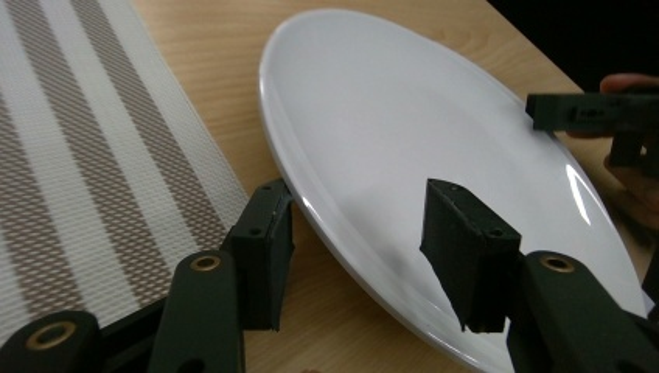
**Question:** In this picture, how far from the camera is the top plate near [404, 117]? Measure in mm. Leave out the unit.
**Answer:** 188

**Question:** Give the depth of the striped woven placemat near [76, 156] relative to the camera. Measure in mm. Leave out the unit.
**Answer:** 115

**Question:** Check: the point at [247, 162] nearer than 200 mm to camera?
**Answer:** yes

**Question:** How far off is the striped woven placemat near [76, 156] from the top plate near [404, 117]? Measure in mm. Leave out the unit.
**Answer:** 151

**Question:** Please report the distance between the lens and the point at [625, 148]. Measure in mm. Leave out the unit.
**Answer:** 226

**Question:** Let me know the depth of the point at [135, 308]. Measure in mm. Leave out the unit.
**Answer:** 98

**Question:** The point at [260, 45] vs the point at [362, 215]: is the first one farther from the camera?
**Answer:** yes

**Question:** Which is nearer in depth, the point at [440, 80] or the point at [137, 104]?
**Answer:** point at [137, 104]

